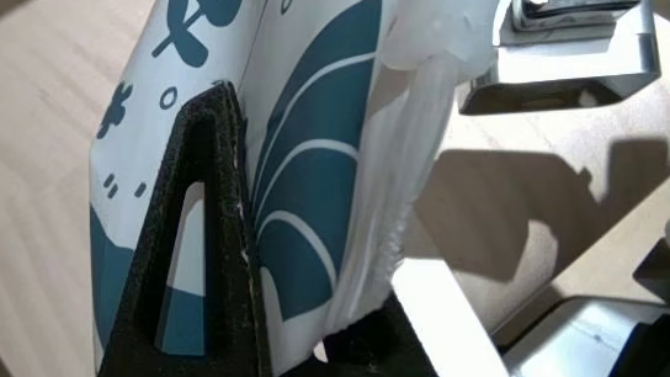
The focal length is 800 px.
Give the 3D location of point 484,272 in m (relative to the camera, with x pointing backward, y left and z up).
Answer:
(-0.274, -0.045, -0.026)

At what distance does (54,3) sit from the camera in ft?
0.983

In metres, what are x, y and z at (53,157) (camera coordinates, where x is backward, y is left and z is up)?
(-0.273, 0.099, 0.011)

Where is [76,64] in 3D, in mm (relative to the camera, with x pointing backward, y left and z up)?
(-289, 96, 46)

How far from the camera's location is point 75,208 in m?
0.267

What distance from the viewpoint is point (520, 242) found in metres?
0.281

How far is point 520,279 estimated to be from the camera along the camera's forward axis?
277mm

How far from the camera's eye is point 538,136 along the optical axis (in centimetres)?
29.6

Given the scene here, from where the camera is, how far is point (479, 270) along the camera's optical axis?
0.900ft

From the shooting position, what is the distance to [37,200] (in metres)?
0.267

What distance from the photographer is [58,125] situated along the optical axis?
27.8 centimetres

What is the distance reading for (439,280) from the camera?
265 mm
